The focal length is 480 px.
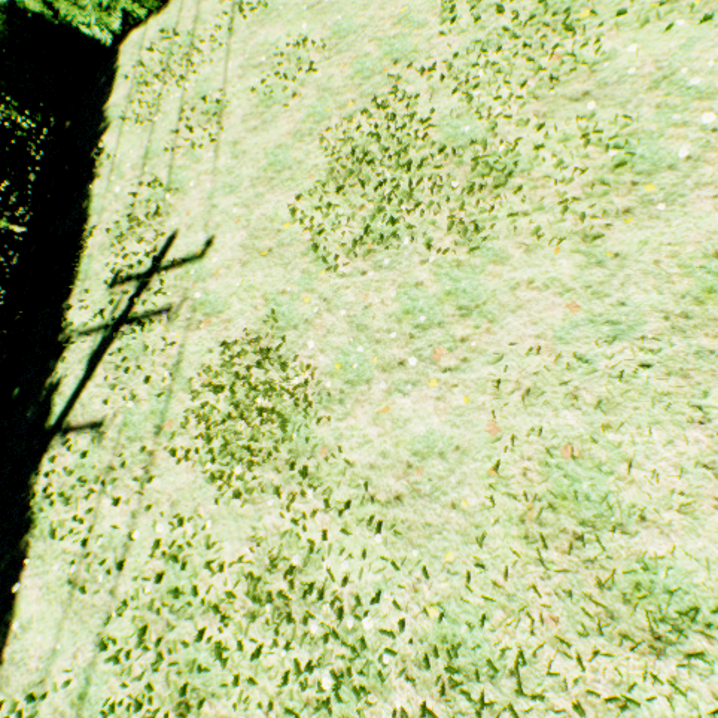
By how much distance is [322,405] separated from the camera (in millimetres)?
4923

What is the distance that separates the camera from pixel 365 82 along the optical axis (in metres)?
6.39

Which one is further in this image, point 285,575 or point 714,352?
point 285,575

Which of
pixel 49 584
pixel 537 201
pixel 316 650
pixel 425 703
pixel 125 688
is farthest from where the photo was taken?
pixel 49 584

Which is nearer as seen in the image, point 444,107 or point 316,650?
point 316,650

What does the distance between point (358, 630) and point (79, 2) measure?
13.6 m

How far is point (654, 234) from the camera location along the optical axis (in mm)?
3751

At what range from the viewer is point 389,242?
5.20m

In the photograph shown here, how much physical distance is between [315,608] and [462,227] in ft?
12.4

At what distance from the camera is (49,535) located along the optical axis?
627 cm

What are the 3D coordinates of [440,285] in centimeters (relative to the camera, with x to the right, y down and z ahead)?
(83, -75, 468)

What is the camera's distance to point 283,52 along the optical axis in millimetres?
7725

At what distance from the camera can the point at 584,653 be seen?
3.14 meters

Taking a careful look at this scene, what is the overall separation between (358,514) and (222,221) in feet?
15.3

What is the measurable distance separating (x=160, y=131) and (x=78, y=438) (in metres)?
5.60

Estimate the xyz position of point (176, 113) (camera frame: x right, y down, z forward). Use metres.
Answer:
(-3.27, -4.48, 8.80)

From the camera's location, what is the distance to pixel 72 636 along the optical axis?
5.60m

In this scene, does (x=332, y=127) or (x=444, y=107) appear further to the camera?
(x=332, y=127)

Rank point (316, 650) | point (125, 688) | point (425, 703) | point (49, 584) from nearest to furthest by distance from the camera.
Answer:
point (425, 703) → point (316, 650) → point (125, 688) → point (49, 584)

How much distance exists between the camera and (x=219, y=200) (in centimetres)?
714

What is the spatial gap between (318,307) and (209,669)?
3568 millimetres

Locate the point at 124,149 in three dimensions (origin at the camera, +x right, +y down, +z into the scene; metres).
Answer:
(-4.41, -4.00, 9.32)

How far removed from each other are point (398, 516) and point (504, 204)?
3131mm
